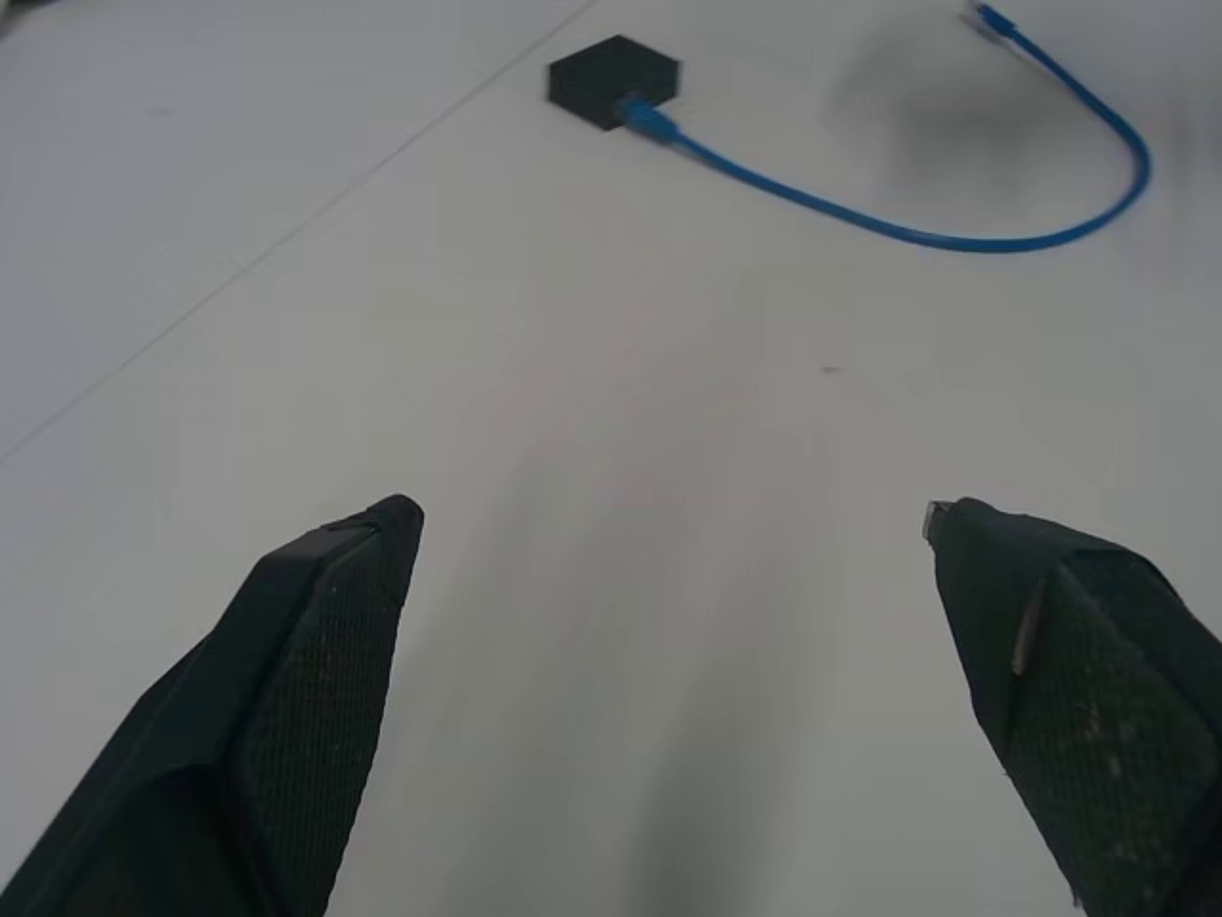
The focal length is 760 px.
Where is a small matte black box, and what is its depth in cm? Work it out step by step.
Pixel: (617, 67)
Edge pixels: (560, 105), (670, 57)
Span in pixels = sqrt((670 - 560)**2 + (105 - 57)**2) = 120 px
Actual span ~ 6.0 cm
Distance = focal length * actual span / span in pixels = 760 * 6.0 / 120 = 38.0 cm
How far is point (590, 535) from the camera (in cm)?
22.5
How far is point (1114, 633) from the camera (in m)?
0.064
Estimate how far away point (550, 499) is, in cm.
23.3
